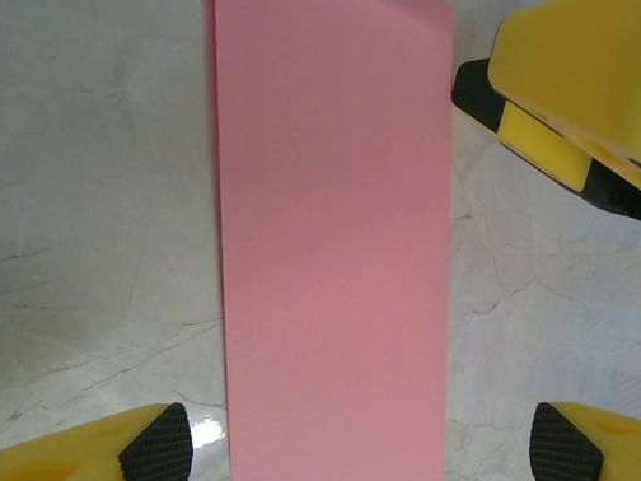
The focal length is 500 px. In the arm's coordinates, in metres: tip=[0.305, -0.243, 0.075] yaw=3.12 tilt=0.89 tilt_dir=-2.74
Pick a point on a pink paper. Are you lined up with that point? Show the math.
Pink paper: at (332, 52)
Where the gripper would land if lowered vertically: (198, 357)
Error right in the image ≈ 0.047 m
Error up in the image ≈ 0.083 m
Image right, in the arm's axes = (cos(yaw), sin(yaw)) = (cos(3.12), sin(3.12)) = (-1.000, 0.022)
Image up, in the arm's axes = (-sin(yaw), cos(yaw)) = (-0.022, -1.000)
Move = error right × image right + error up × image up = 0.047 × (-1.000, 0.022) + 0.083 × (-0.022, -1.000) = (-0.049, -0.082) m
Goal = tip + move = (0.305, -0.243) + (-0.049, -0.082) = (0.256, -0.325) m
Distance to move = √((-0.049)² + (-0.082)²) = 0.096 m
Lined up (within 0.02 m)? 0.096 ≥ 0.02, so no
